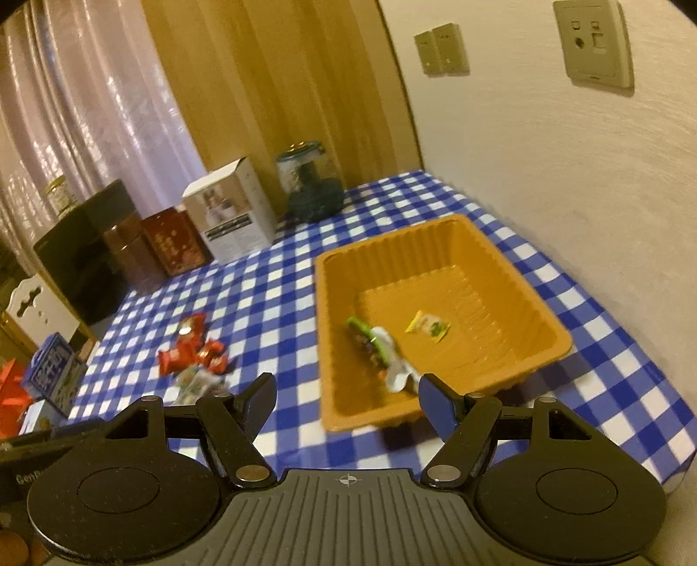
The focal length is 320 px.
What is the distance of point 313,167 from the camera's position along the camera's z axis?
61.9 centimetres

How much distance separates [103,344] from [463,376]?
723 millimetres

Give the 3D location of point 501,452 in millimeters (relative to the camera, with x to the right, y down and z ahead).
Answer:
(120, 116, 212)

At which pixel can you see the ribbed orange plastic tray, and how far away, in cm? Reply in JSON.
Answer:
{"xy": [440, 261], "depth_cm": 44.1}

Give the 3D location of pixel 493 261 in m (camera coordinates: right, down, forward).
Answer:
(0.162, -0.044, 0.333)

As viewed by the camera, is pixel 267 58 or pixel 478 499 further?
pixel 267 58

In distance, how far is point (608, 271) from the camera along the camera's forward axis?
0.907 ft

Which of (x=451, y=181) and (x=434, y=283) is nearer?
(x=434, y=283)

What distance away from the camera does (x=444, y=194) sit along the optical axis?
2.025 feet

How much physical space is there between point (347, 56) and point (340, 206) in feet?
1.180

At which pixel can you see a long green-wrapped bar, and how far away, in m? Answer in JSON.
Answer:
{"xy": [370, 344], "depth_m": 0.341}

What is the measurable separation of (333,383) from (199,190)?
0.505 metres

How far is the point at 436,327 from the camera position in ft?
1.152

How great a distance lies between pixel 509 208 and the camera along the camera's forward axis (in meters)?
0.458

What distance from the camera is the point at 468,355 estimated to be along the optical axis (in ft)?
1.060

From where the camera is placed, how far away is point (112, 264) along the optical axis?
2.706ft

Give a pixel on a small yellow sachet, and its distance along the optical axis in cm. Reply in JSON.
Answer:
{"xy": [429, 325], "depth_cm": 35.5}

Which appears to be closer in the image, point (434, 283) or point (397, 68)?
point (434, 283)

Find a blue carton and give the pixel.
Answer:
(54,370)

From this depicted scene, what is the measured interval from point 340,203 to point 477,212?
295 mm

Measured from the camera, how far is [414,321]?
1.238ft
